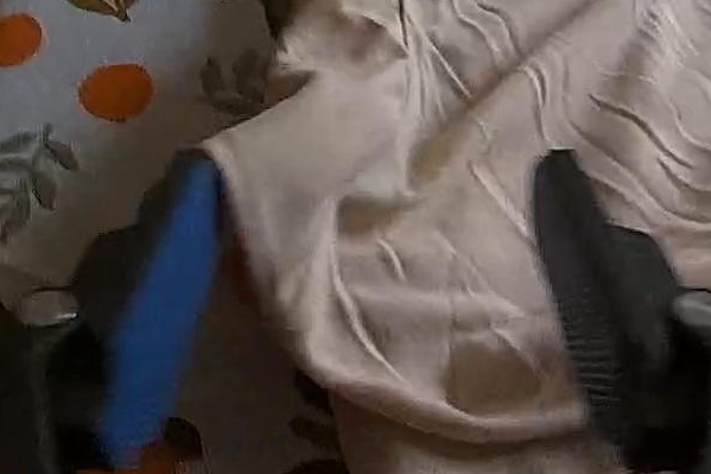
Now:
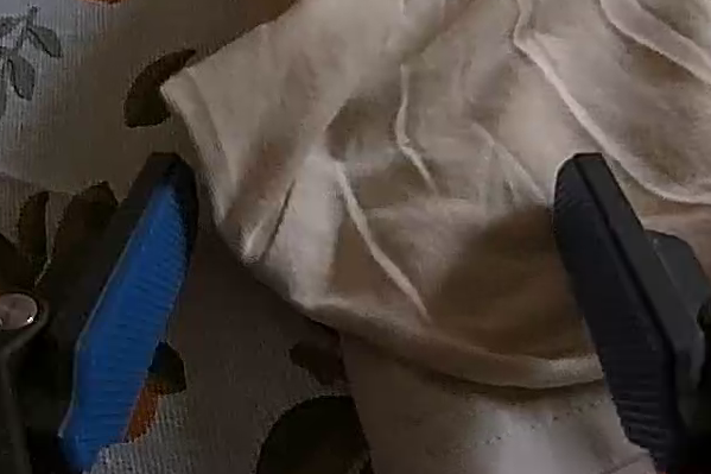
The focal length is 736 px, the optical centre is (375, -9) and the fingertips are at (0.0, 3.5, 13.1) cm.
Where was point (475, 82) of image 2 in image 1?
[438, 199]
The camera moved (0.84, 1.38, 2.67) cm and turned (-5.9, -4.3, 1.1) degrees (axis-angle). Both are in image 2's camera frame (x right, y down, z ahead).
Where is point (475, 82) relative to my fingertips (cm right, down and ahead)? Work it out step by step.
Same point in image 1: (438, 199)
Lens distortion: too large to triangulate
Depth ≈ 13.6 cm
Right of the camera = (x − centre x) × depth ÷ focal length = (475 − 375) × 13.6 ÷ 736 = 1.8 cm
Down from the camera = (y − centre y) × depth ÷ focal length = (82 − (-9)) × 13.6 ÷ 736 = 1.7 cm
From the fingertips = (right, down, depth) − fingertips = (1.8, 1.7, 13.6) − (0.0, 3.5, 13.1) = (1.8, -1.8, 0.5) cm
Would closing now pinch that exact spot? maybe
